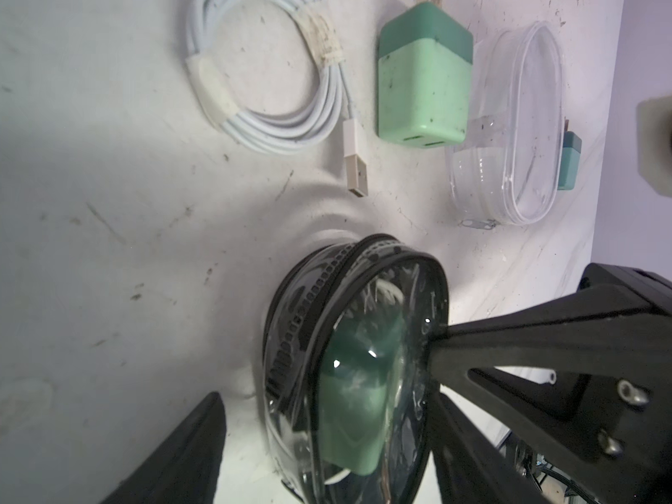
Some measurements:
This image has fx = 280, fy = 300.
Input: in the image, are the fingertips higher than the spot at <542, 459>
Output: yes
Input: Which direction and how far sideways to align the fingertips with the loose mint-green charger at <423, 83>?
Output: right: 3.7 cm
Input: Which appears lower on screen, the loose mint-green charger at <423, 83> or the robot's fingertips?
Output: the robot's fingertips
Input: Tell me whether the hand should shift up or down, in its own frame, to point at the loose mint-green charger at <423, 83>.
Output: up
